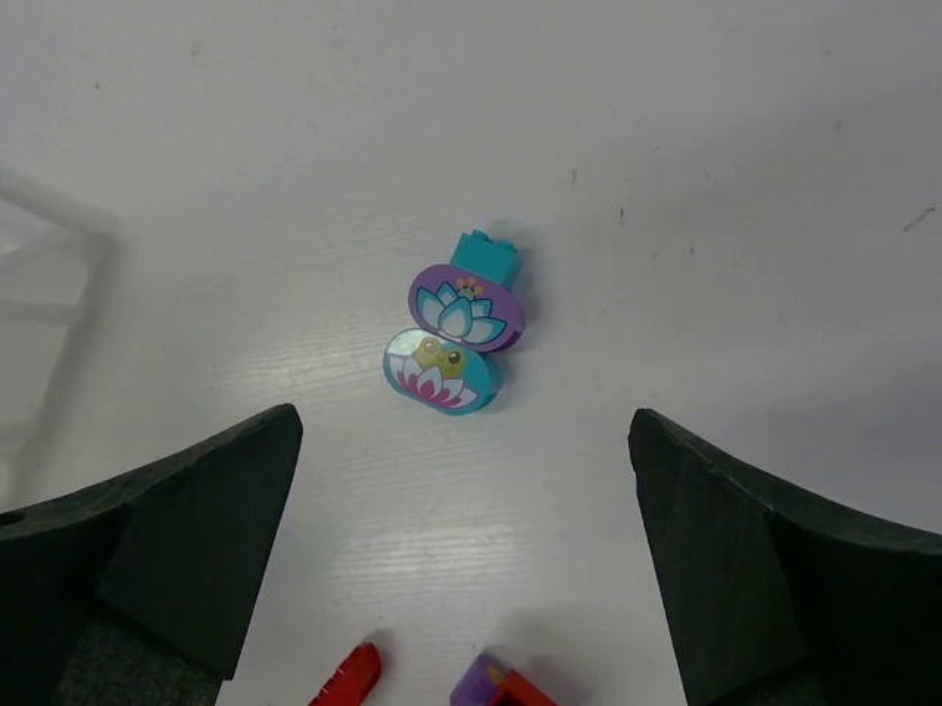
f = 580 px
Query: Give the straight-line distance between the white translucent organizer tray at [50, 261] and the tool tip.
Result: 36.5 centimeters
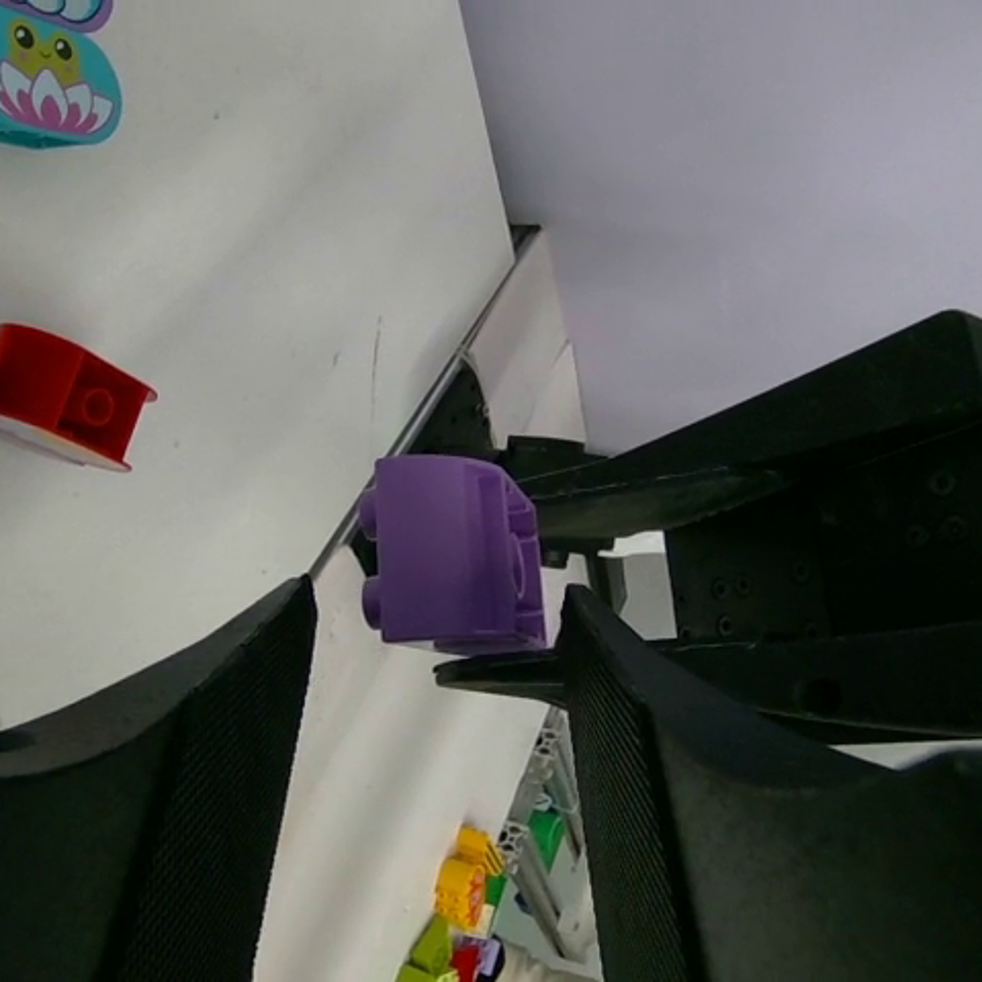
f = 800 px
Query: Give the straight-line distance between the red lego at [29, 383] and the tool tip.
Result: 19.2 centimeters
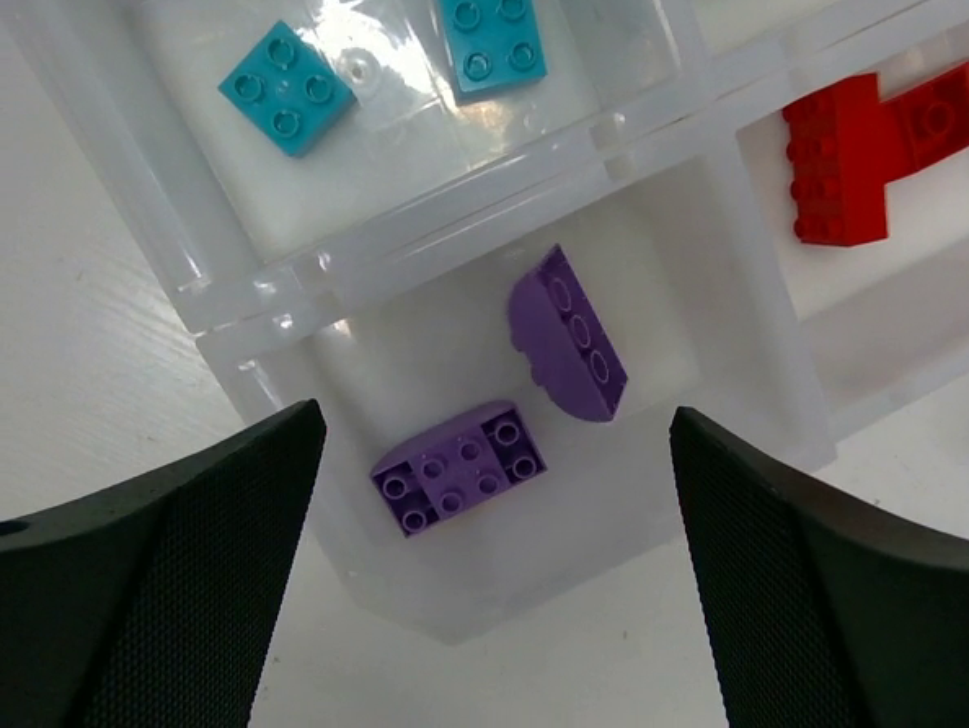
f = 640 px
Query: Give the straight-line distance between the red lego at [857, 141] and the tool tip.
Result: 18.8 centimeters
